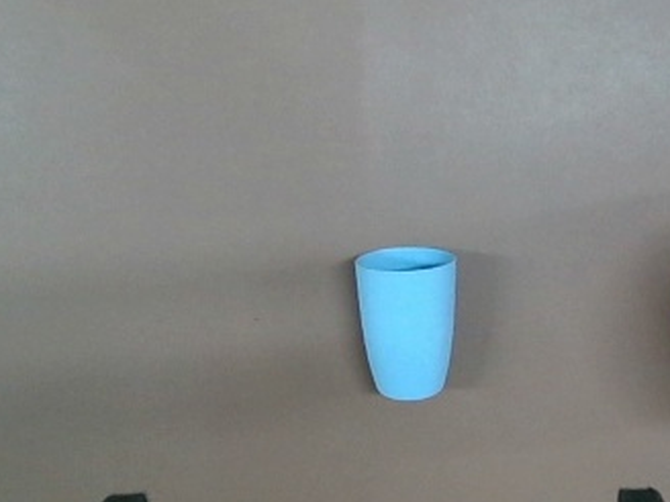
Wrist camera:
1. Please give distance of pixel <35, 84> from pixel <109, 327>. (in mm)
206 millimeters.
2. In this picture, how far from the camera is pixel <105, 188> in mm?
671 millimeters.
3. How far away from the viewer does pixel <35, 84> sit in mm?
665 millimeters.
4. Is the camera more than 350 millimeters away from pixel <109, 327>?
Yes.
